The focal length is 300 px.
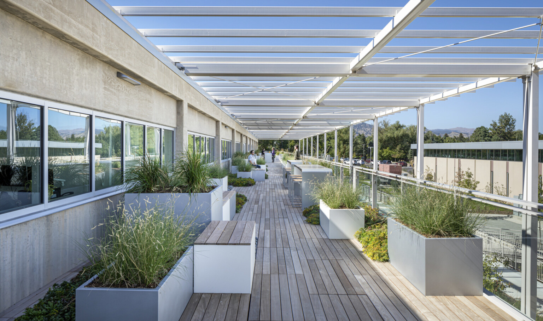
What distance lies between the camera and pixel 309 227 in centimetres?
600

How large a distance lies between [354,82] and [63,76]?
5303 mm

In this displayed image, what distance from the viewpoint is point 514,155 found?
29.1m

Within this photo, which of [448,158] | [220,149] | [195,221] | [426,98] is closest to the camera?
[195,221]

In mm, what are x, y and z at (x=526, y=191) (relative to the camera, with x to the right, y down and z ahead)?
(3736, 450, 4426)

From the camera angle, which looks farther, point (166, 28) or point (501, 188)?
point (501, 188)

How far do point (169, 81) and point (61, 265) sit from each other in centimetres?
380

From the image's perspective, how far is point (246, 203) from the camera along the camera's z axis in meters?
8.50

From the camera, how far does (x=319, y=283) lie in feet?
11.2

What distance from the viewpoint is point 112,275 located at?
7.87 feet

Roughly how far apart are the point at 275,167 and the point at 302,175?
17471mm

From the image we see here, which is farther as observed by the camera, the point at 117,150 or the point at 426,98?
the point at 426,98

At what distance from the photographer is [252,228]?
11.9 ft

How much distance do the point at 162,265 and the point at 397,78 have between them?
5.59m

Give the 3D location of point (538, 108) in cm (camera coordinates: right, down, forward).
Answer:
(394, -76, 446)

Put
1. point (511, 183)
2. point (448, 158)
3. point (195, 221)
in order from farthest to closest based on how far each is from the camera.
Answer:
point (448, 158) → point (511, 183) → point (195, 221)

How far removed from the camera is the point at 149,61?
5.03m

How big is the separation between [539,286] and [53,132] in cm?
511

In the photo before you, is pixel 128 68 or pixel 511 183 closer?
pixel 128 68

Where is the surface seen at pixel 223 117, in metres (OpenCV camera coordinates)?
(-1.98, -1.76, 12.42)

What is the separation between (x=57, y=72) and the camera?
319 centimetres

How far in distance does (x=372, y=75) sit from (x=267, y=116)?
295 inches

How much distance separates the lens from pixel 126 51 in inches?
169
